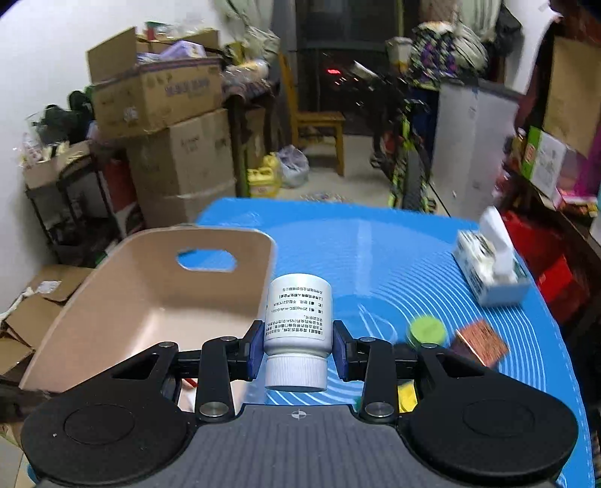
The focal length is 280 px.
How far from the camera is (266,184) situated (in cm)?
149.6

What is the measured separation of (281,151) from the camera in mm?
1855

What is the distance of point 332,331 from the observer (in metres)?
0.125

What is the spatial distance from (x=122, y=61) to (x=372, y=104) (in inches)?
108.63

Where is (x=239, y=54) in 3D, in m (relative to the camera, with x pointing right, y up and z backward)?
(-0.380, 1.349, -1.412)

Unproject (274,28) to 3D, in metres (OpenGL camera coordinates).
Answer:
(-0.188, 1.808, -1.584)

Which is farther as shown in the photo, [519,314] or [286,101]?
[286,101]

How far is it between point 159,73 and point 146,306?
0.745 meters

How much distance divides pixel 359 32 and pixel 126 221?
285.1 cm

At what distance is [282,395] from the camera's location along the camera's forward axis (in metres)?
0.273

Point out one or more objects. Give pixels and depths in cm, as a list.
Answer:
- white pill bottle (299,319): 12.1 cm
- blue mat (394,255): 46.0 cm
- bin (150,293): 35.4 cm
- green round lid (426,330): 30.8 cm
- brown patterned box (481,347): 25.8 cm
- tissue box (488,270): 34.4 cm

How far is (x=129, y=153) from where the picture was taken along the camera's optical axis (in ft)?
2.815

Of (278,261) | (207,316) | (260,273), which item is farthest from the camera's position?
(278,261)

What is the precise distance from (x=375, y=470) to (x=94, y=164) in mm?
1137

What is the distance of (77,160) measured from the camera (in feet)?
2.273

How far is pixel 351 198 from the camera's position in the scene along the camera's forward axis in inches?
65.62

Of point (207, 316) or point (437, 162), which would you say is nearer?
point (207, 316)

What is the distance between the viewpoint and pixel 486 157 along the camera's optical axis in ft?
3.677
